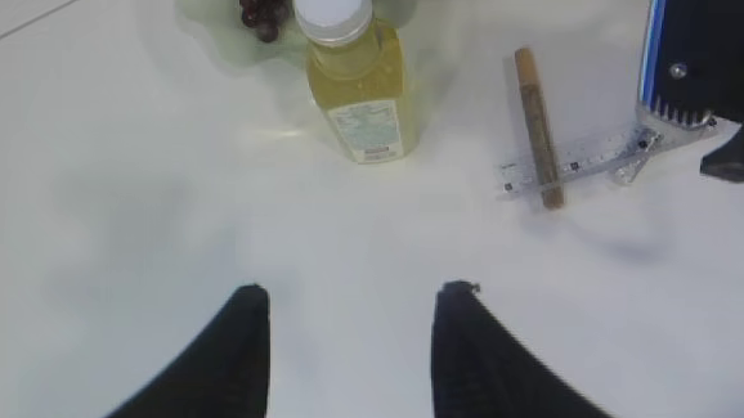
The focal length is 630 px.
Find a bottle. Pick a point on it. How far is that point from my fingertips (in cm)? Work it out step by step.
Where the fingertips would meet: pixel (350, 328), depth ≈ 12.0 cm
Bottle: pixel (355, 72), depth ≈ 36.7 cm
Ahead = object depth - fingertip depth = 36.7 - 12.0 = 24.7 cm
Right of the fingertips ≈ 0.8 cm
Down from the fingertips ≈ -8.4 cm
Straight-line distance = √(ahead² + right² + down²) = √(24.7² + 0.8² + (-8.4)²) = 26.1 cm
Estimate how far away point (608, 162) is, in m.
0.47
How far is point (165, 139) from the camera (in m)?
0.55
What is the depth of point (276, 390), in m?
0.47
